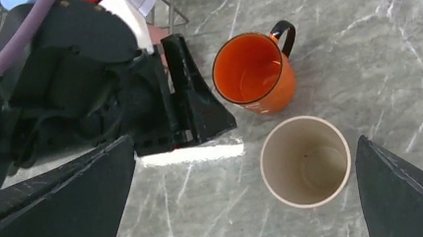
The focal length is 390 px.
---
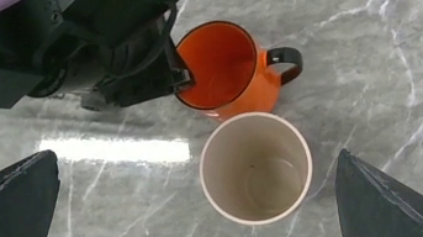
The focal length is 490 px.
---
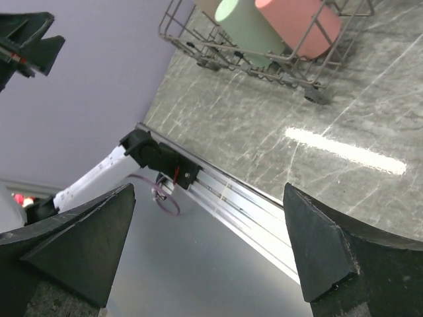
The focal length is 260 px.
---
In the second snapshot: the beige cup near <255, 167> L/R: right
